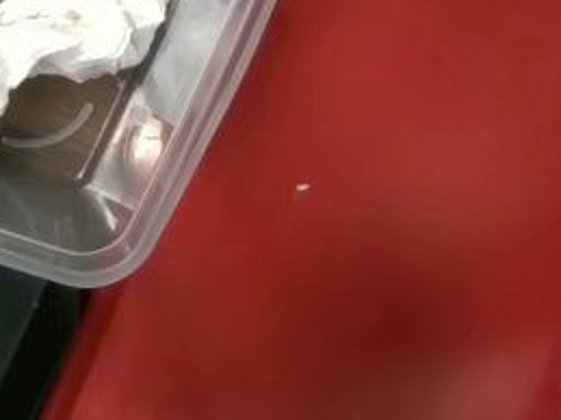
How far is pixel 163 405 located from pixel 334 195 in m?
0.120

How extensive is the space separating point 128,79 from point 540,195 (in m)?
0.213

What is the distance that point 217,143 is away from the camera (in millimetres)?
300

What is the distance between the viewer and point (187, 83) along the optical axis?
20.8cm

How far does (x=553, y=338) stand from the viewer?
0.382 metres

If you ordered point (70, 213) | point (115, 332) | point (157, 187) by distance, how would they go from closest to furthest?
point (157, 187)
point (70, 213)
point (115, 332)

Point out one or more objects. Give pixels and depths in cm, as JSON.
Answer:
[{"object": "single rice grain", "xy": [304, 189], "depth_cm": 31.8}]

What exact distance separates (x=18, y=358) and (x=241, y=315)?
0.097 m

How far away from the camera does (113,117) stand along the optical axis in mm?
281

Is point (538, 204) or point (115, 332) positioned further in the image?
point (538, 204)

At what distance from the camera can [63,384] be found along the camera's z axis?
28.8cm

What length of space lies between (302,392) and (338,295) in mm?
49

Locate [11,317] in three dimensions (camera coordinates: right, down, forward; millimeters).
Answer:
(-109, 43, 282)

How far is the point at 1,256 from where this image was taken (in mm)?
185

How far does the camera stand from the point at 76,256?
191 mm

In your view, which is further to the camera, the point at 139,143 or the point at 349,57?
the point at 349,57

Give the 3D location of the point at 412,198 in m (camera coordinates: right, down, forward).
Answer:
(0.061, -0.006, 0.338)

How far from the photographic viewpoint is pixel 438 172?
1.114ft
